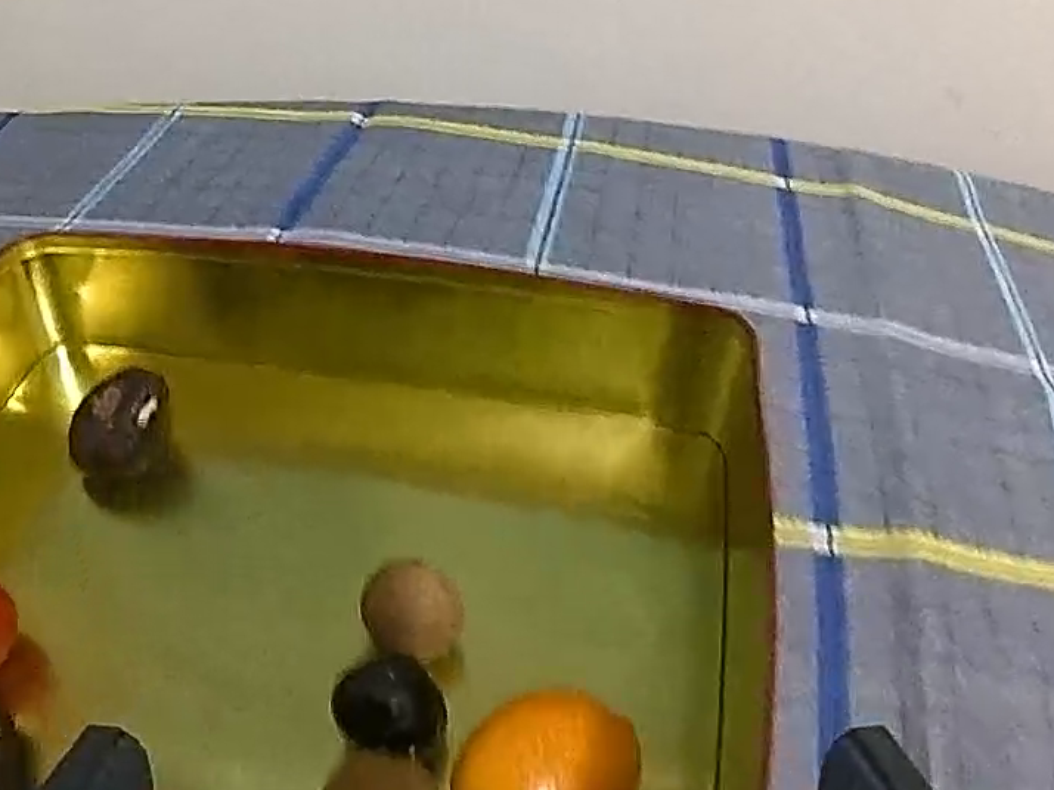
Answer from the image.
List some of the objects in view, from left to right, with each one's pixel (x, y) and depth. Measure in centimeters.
black round fruit: [120, 433], 24.3 cm
black round fruit: [386, 703], 18.7 cm

